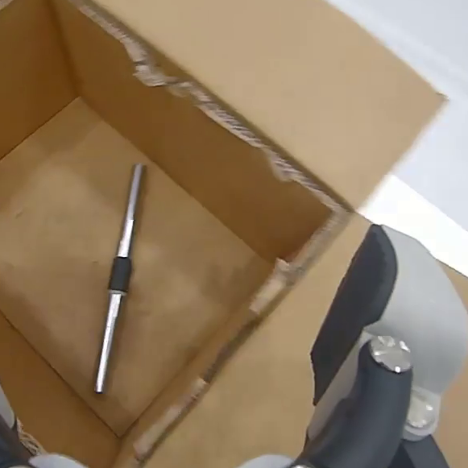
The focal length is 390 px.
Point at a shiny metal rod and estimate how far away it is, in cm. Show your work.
Pixel: (121, 274)
Edges: (95, 391), (144, 166)
Apparent span = √((144 − 95)² + (391 − 166)²) = 230 px
Physical span ≈ 21.4 cm
Depth = focal length × physical span ÷ apparent span = 390 × 21.4 ÷ 230 = 36.3 cm
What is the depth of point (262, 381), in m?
0.212
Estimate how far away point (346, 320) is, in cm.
9.1
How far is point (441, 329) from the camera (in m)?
0.078
